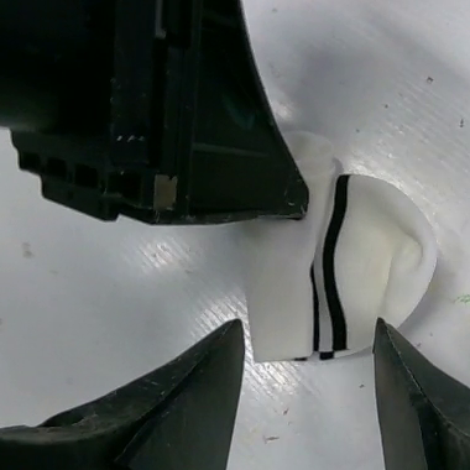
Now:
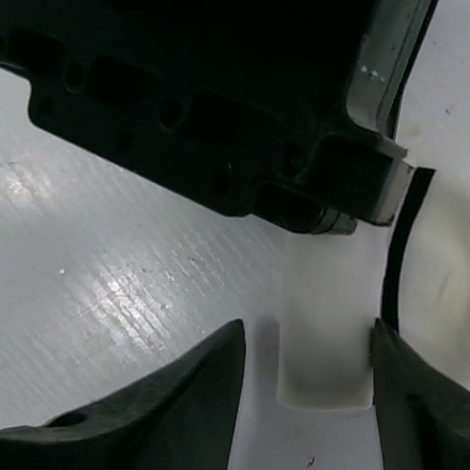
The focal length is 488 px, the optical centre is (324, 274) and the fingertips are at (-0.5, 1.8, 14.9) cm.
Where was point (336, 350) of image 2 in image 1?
[285, 320]
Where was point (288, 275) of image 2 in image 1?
[244, 272]
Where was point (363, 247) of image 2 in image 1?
[294, 242]
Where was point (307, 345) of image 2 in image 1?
[265, 319]
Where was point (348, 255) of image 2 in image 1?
[279, 249]
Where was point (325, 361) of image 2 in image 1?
[280, 330]
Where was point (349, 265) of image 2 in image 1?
[281, 256]
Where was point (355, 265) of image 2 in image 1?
[286, 255]
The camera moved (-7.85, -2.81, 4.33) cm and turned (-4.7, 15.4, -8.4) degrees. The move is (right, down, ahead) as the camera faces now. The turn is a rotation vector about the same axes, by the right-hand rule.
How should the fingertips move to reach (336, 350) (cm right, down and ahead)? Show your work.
Match in image 1: (285, 320)
Lens distortion: small
Without the rotation = (285, 320) rotated by (4.7, -15.4, 8.4) degrees = (144, 265)
Parallax in x = 144 − 336 = -192 px
Pixels from centre = 144 − 324 = -180 px
Depth = (focal length × move right − pixels from centre × move ahead) / parallax = (488 × (-7.85) − (-180) × 4.33) / (-192) = (-3830.8 − (-779.4)) / (-192) = -3051.4 / (-192) = 15.9 cm
Right of the camera = (x − centre x) × depth / focal length = (336 − 324) × 15.9 / 488 = 0.4 cm
Down from the camera = (y − centre y) × depth / focal length = (350 − 274) × 15.9 / 488 = 2.5 cm
From the fingertips = (right, down, depth) − fingertips = (0.4, 2.5, 15.9) − (-0.5, 1.8, 14.9) = (0.9, 0.7, 1.0) cm
Would closing now pinch that exact spot? maybe
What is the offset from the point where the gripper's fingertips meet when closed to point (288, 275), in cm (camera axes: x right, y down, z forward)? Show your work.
Match in image 1: (244, 272)
Lens distortion: small
Without the rotation = (244, 272) rotated by (4.7, -15.4, 8.4) degrees = (103, 207)
Parallax in x = 103 − 288 = -185 px
Pixels from centre = 103 − 324 = -221 px
Depth = (focal length × move right − pixels from centre × move ahead) / parallax = (488 × (-7.85) − (-221) × 4.33) / (-185) = (-3830.8 − (-956.93)) / (-185) = -2873.87 / (-185) = 15.5 cm
Right of the camera = (x − centre x) × depth / focal length = (288 − 324) × 15.5 / 488 = -1.1 cm
Down from the camera = (y − centre y) × depth / focal length = (275 − 274) × 15.5 / 488 = 0.0 cm
From the fingertips = (right, down, depth) − fingertips = (-1.1, 0.0, 15.5) − (-0.5, 1.8, 14.9) = (-0.6, -1.8, 0.6) cm
Would closing now pinch that exact spot? no
